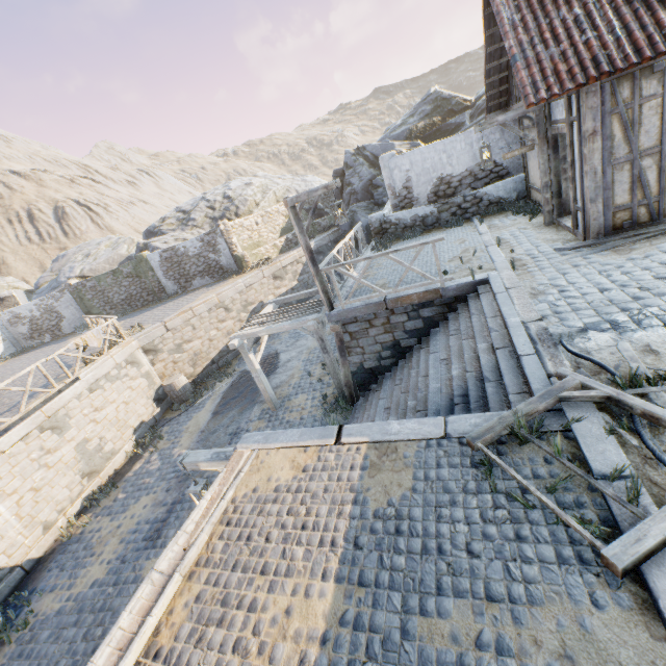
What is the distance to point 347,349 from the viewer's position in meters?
9.41

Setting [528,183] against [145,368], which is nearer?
[528,183]

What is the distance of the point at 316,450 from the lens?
174 inches

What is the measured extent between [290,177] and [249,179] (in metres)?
4.37

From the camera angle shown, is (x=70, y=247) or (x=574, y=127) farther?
(x=70, y=247)

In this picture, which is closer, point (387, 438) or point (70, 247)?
point (387, 438)

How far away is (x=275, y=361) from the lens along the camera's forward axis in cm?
1552

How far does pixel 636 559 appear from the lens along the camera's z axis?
85.5 inches

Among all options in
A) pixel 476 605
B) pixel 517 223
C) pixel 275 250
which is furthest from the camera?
pixel 275 250

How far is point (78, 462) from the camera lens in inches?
431

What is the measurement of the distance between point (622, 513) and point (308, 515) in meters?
2.73

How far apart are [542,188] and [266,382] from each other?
388 inches

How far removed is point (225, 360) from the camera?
17.3 metres

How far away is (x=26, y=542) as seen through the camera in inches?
359

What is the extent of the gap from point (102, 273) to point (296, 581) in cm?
2874

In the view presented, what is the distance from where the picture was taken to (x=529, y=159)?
10547mm

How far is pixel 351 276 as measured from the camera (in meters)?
8.22

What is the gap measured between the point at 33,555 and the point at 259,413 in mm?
7001

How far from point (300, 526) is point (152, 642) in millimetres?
1551

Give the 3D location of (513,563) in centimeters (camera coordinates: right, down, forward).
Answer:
(138, 177, 255)

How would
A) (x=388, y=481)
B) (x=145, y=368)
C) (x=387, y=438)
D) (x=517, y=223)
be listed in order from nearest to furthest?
(x=388, y=481), (x=387, y=438), (x=517, y=223), (x=145, y=368)

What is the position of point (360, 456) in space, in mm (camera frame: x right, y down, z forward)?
(336, 1502, 4055)

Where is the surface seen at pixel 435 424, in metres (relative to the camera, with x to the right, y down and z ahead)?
(1.25, 1.11, 4.07)
